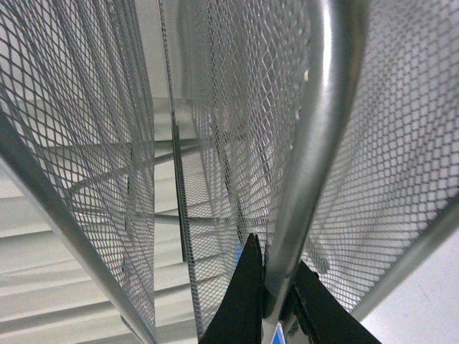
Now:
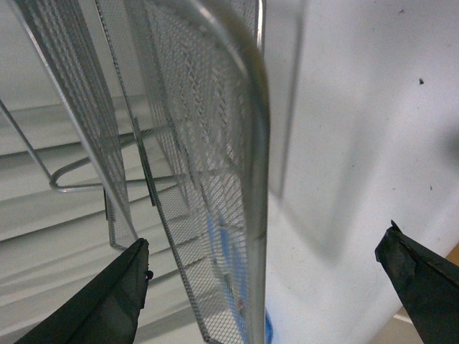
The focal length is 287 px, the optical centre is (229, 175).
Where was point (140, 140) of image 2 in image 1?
[175, 154]
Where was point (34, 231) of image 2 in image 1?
[43, 230]
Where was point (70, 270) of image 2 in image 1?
[78, 272]
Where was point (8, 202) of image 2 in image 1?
[17, 199]
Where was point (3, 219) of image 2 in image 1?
[9, 215]
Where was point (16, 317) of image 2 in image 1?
[17, 310]
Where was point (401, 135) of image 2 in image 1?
out of view
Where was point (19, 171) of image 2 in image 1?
hidden
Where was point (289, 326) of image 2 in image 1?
out of view
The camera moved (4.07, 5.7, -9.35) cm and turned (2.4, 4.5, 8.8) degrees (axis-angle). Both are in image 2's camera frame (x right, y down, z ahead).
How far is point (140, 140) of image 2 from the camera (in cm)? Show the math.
Same point in image 1: (175, 154)
Lens distortion: small
Without the rotation = (175, 154) rotated by (-2.4, -4.5, -8.8) degrees = (150, 176)
Disparity in y = 176 − 140 = 36 px
Pixels from centre = 176 − 175 = 1 px
Depth = (focal length × move down − pixels from centre × move ahead) ÷ disparity = (287 × 5.7 − 1 × (-9.35)) ÷ 36 = (1635.9 − (-9.35)) ÷ 36 = 1645.25 ÷ 36 = 45.7 cm
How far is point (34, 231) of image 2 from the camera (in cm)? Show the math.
Same point in image 1: (43, 230)
Lens distortion: small
Without the rotation = (43, 230) rotated by (-2.4, -4.5, -8.8) degrees = (19, 278)
Disparity in y = 278 − 231 = 47 px
Pixels from centre = 278 − 175 = 103 px
Depth = (focal length × move down − pixels from centre × move ahead) ÷ disparity = (287 × 5.7 − 103 × (-9.35)) ÷ 47 = (1635.9 − (-963.05)) ÷ 47 = 2598.95 ÷ 47 = 55.3 cm
